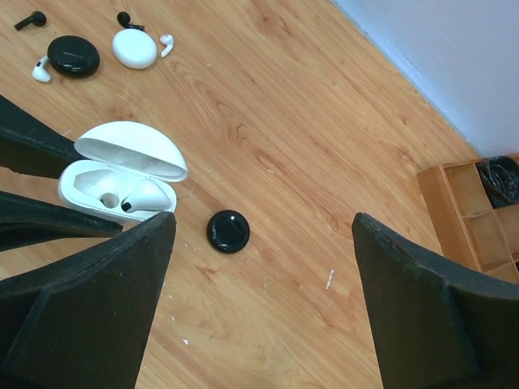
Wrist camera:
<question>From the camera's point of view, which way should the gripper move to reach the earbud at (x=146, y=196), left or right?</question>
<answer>left</answer>
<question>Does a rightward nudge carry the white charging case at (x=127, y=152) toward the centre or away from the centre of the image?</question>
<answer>toward the centre</answer>
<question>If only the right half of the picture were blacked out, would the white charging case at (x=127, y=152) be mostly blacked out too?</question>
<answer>no</answer>
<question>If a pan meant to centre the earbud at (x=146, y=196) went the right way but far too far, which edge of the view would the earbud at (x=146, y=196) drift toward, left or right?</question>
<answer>right</answer>
